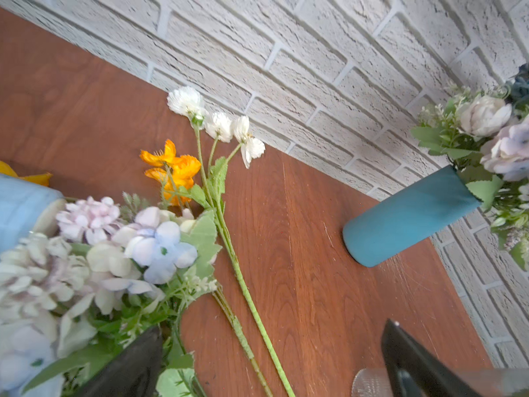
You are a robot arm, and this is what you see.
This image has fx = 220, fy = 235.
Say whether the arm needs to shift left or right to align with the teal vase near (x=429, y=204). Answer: right
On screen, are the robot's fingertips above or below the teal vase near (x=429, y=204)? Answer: below
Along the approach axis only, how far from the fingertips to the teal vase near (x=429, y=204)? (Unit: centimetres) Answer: 25.1
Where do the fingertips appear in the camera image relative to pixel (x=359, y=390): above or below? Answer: above
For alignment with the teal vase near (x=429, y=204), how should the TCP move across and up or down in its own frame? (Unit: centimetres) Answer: right: 25.1 / down: 6.6
